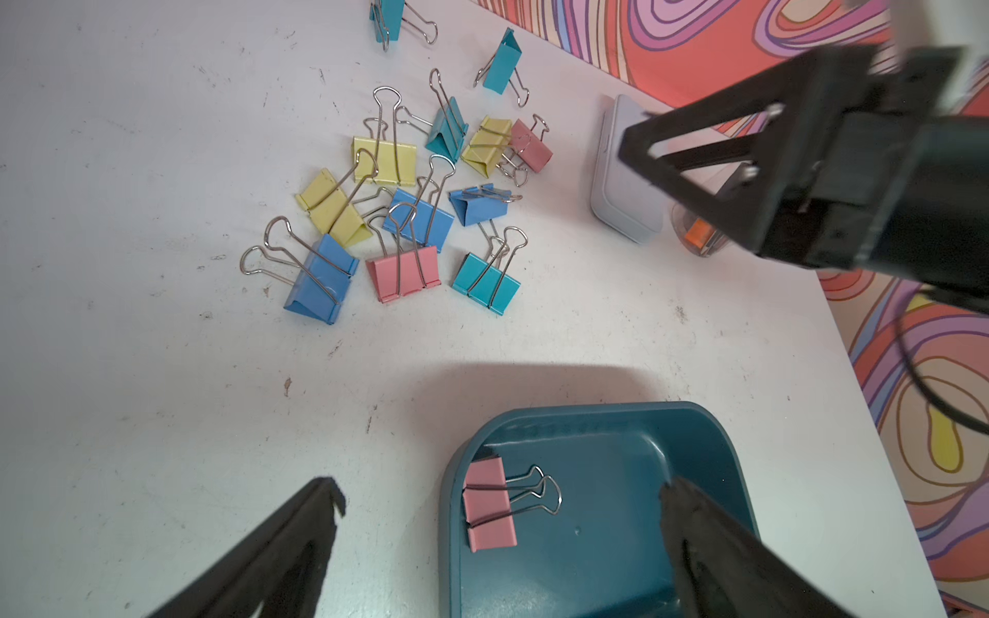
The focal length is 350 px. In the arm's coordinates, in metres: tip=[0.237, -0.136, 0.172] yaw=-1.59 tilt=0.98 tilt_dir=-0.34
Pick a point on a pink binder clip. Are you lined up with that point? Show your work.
Pink binder clip: pixel (489, 511)
Where the gripper would land if lowered vertically: (390, 485)
Gap right in the picture ≈ 0.060 m
Gap up in the picture ≈ -0.015 m
Picture right, in the arm's axes = (cos(yaw), sin(yaw)) = (cos(-1.59), sin(-1.59)) = (-0.019, -1.000)
Picture up, in the arm's axes = (-sin(yaw), cos(yaw)) = (1.000, -0.019)
Move = gap right * picture right + gap up * picture up = 0.060 * (-0.019, -1.000) + (-0.015) * (1.000, -0.019) = (-0.016, -0.060) m
Goal = tip + move = (0.237, -0.136) + (-0.016, -0.060) = (0.221, -0.196) m
Length of the move = sqrt((-0.016)^2 + (-0.060)^2) = 0.062 m
Lined up (within 0.02 m)? 0.062 >= 0.02, so no
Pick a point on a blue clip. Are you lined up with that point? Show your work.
Blue clip: pixel (307, 301)
Where the gripper would land if lowered vertically: (390, 485)
Gap right in the picture ≈ -0.070 m
Gap up in the picture ≈ 0.102 m
Picture right, in the arm's axes = (cos(yaw), sin(yaw)) = (cos(-1.59), sin(-1.59)) = (-0.019, -1.000)
Picture up, in the arm's axes = (-sin(yaw), cos(yaw)) = (1.000, -0.019)
Move = gap right * picture right + gap up * picture up = -0.070 * (-0.019, -1.000) + 0.102 * (1.000, -0.019) = (0.103, 0.068) m
Goal = tip + move = (0.237, -0.136) + (0.103, 0.068) = (0.340, -0.068) m
Length of the move = sqrt(0.103^2 + 0.068^2) = 0.123 m
Lined up (within 0.02 m)? 0.123 >= 0.02, so no
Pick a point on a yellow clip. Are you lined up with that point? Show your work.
Yellow clip: pixel (482, 153)
Where the gripper would land if lowered vertically: (390, 485)
Gap right in the picture ≈ 0.049 m
Gap up in the picture ≈ 0.272 m
Picture right, in the arm's axes = (cos(yaw), sin(yaw)) = (cos(-1.59), sin(-1.59)) = (-0.019, -1.000)
Picture up, in the arm's axes = (-sin(yaw), cos(yaw)) = (1.000, -0.019)
Move = gap right * picture right + gap up * picture up = 0.049 * (-0.019, -1.000) + 0.272 * (1.000, -0.019) = (0.271, -0.054) m
Goal = tip + move = (0.237, -0.136) + (0.271, -0.054) = (0.508, -0.190) m
Length of the move = sqrt(0.271^2 + (-0.054)^2) = 0.276 m
Lined up (within 0.02 m)? 0.276 >= 0.02, so no
